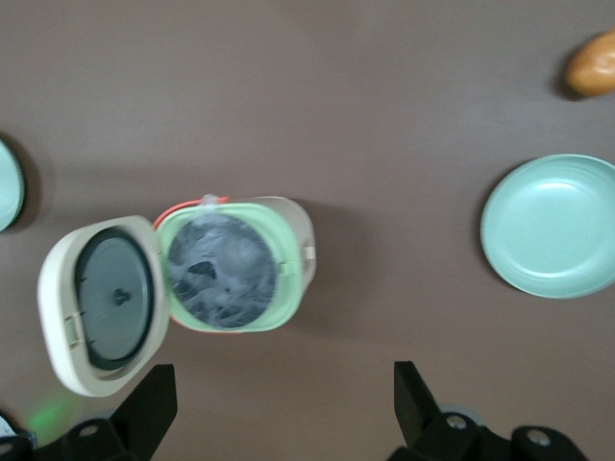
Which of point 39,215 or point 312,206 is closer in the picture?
point 312,206

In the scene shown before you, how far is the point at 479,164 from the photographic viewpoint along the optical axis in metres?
0.53

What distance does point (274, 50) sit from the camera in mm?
554

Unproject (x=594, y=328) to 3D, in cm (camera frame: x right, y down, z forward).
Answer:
(41.3, 14.3, 53.6)

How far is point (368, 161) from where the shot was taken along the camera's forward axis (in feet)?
1.83

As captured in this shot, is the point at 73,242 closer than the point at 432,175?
Yes

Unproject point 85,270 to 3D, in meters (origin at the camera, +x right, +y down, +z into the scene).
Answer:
(-0.218, 0.038, 0.354)

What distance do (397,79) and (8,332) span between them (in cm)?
88.6

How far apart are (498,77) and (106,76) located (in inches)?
24.04

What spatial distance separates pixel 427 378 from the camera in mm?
598

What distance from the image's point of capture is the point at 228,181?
604 millimetres

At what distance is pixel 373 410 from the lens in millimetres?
626

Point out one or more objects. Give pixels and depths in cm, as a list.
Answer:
- roll [594,62]: 43.7 cm

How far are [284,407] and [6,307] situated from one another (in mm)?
597

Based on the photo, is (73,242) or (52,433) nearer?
(73,242)

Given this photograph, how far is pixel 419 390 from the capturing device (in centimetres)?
11.3

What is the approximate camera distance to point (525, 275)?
1.738 ft

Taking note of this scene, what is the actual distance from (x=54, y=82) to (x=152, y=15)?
8.54 inches
